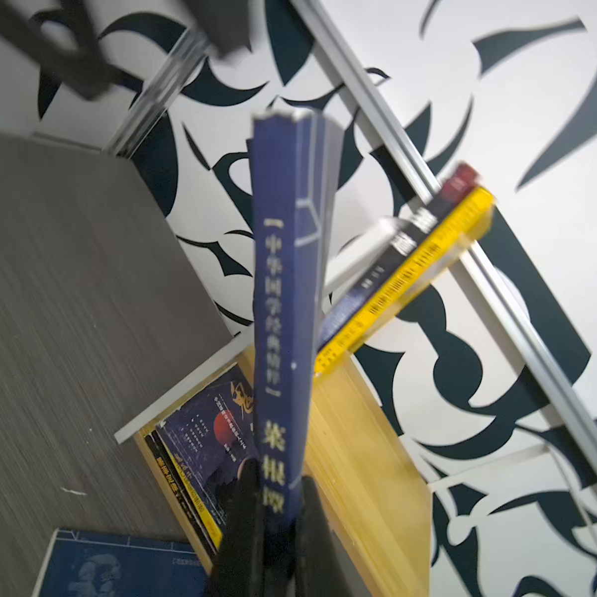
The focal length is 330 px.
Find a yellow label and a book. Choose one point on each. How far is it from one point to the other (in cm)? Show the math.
Yellow label: at (461, 225), depth ≈ 20.0 cm
Book: at (93, 564), depth ≈ 29.7 cm
Difference in the image plane ≈ 38.3 cm
Depth difference = 29.7 − 20.0 = 9.7 cm
Straight-line distance = √(difference in the image plane² + depth difference²) = √(38.3² + 9.7²) = 39.5 cm
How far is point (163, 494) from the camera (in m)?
0.379
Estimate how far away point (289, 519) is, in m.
0.072
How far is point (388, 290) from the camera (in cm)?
22.5
